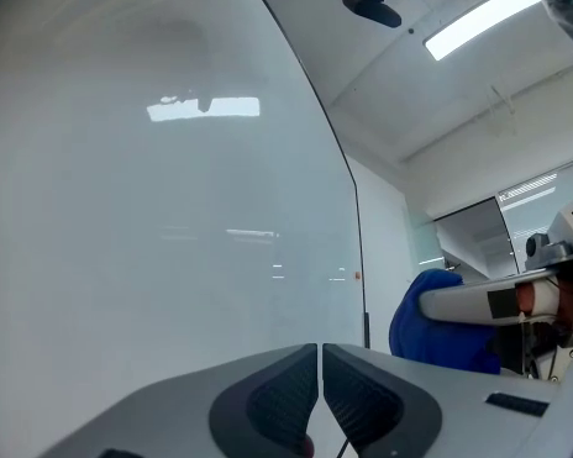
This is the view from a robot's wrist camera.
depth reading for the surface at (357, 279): 0.60 m
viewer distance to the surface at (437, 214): 2.28 m
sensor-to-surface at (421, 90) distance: 1.75 m
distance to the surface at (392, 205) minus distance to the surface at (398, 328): 1.61 m
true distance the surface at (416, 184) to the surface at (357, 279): 3.02 m
